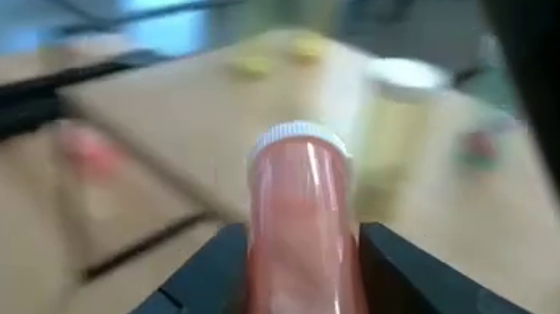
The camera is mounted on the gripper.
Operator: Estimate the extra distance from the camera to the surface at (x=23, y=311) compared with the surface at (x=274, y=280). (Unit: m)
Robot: 0.24 metres.
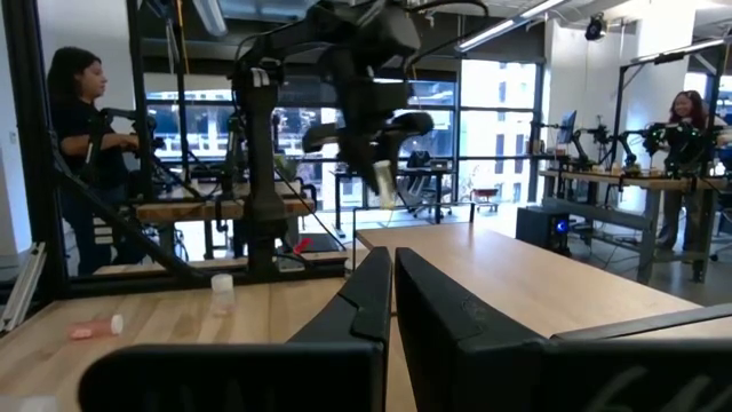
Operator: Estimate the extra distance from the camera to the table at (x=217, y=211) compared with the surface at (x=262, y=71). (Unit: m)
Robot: 0.91 metres.
